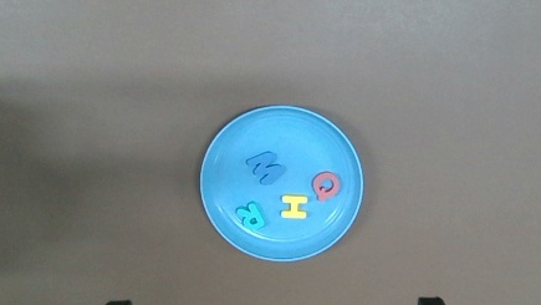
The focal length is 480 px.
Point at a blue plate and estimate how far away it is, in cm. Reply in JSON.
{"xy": [282, 178], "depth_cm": 60.0}
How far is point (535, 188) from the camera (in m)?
0.609
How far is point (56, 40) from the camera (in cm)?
57.3
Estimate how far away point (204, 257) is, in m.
0.627
